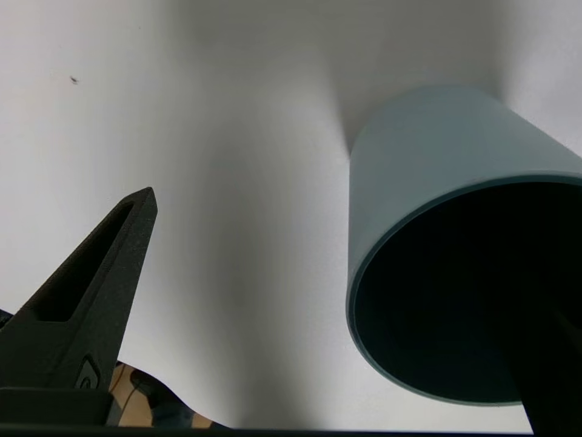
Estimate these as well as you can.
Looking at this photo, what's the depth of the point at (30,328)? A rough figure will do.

7 cm

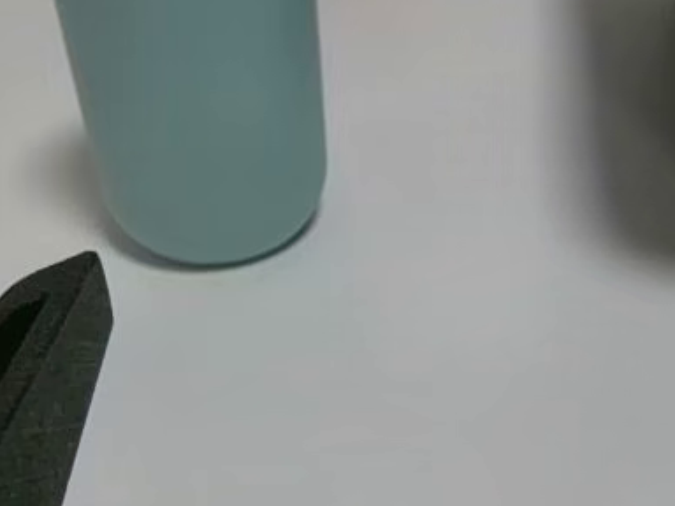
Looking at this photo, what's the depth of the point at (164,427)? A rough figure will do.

29 cm

